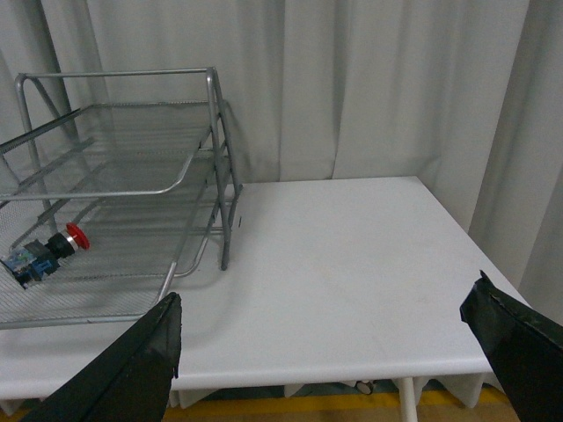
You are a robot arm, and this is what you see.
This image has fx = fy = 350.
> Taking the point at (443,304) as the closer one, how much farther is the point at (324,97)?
22 cm
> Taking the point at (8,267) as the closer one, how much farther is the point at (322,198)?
34 cm
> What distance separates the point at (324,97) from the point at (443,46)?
23 cm
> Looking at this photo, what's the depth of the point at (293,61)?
63 cm
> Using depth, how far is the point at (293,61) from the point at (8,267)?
53 cm
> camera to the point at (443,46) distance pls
63 cm
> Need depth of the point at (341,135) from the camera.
71 cm
